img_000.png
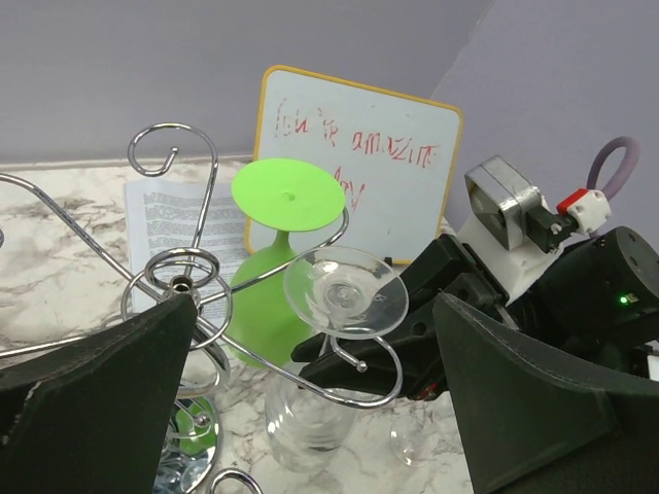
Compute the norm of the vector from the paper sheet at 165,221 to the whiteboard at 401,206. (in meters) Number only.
0.385
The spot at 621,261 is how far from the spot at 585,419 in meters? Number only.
0.223
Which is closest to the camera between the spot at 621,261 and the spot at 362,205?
spot at 621,261
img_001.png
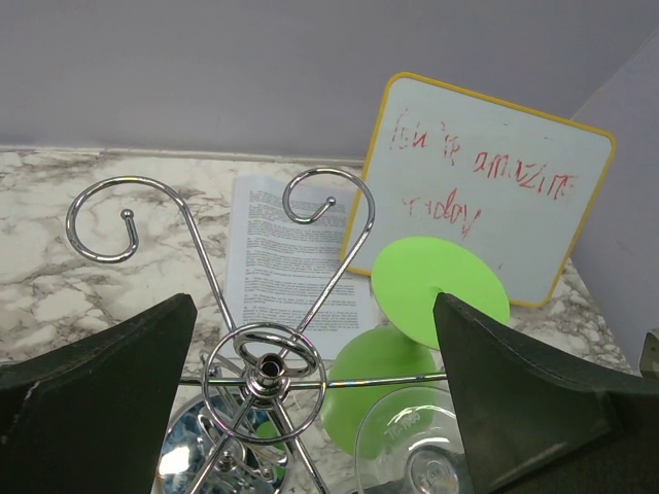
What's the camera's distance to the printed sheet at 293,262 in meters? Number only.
0.596
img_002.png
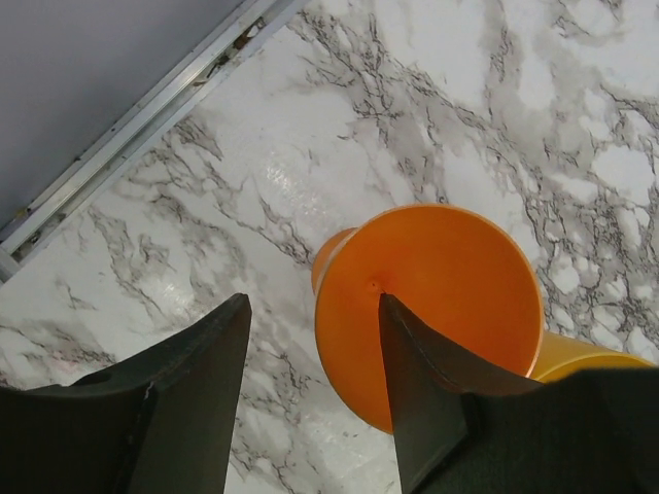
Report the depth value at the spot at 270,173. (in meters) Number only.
0.296
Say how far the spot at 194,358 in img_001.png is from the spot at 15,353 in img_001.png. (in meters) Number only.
0.189
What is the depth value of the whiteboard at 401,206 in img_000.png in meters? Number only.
0.696
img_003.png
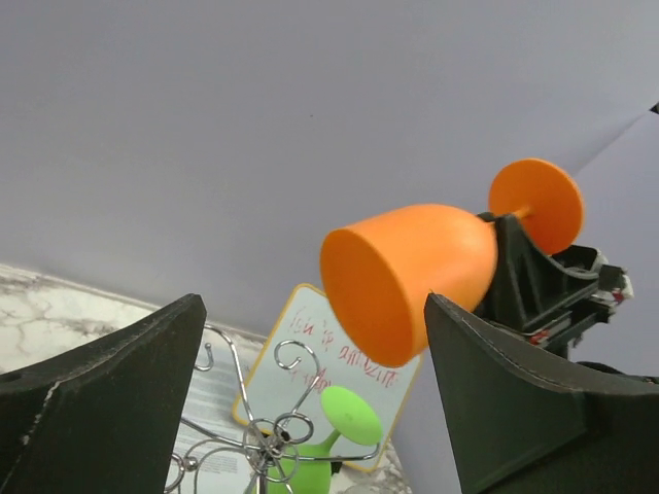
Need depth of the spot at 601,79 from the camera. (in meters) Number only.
0.759
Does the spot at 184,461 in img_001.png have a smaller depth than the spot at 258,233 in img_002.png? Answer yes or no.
No.
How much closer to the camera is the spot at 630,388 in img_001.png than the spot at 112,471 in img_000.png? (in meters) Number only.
0.030
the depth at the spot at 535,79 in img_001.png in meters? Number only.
0.692
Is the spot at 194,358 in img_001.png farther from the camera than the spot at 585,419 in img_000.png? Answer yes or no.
Yes.
